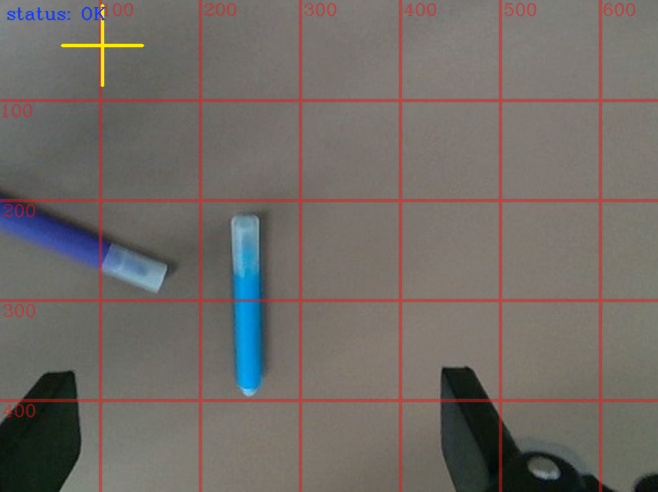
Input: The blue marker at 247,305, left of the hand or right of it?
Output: left
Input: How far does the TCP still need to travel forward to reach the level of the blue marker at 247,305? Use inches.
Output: 7.8 inches
